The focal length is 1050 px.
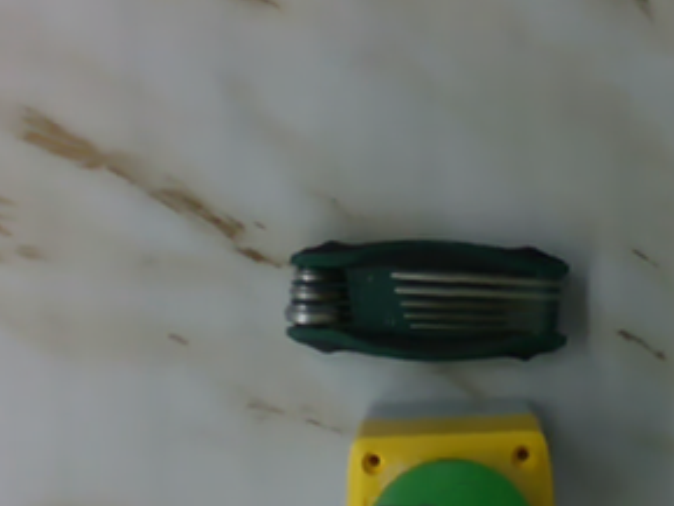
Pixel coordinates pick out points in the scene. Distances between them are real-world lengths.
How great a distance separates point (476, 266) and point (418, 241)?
2.6cm

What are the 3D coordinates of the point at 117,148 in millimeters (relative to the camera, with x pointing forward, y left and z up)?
(445, 90, 44)

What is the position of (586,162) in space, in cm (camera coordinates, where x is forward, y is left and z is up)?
(42.8, -10.3, 3.8)

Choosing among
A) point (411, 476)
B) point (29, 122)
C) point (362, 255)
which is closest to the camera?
point (411, 476)

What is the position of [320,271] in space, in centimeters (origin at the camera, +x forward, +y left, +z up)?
(42.3, 0.6, -0.7)

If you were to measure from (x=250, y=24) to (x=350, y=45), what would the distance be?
0.042 m

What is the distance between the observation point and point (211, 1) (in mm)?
439

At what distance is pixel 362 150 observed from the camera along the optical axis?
436mm

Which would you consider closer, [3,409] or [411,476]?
[411,476]

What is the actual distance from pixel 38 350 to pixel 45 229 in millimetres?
51

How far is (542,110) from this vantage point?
1.405ft

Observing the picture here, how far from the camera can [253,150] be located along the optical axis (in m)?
0.440

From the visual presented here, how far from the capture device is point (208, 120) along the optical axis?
1.448 feet

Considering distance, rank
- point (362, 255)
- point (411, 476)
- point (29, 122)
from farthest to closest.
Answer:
point (29, 122), point (362, 255), point (411, 476)

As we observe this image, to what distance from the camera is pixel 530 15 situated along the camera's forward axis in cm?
42.7

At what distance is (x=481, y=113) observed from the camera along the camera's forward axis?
43.1 centimetres

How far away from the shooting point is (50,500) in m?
0.455

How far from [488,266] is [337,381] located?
81mm

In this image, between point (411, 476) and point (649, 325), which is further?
point (649, 325)

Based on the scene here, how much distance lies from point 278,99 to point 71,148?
88 mm

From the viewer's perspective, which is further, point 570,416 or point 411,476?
point 570,416

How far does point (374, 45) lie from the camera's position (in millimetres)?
434
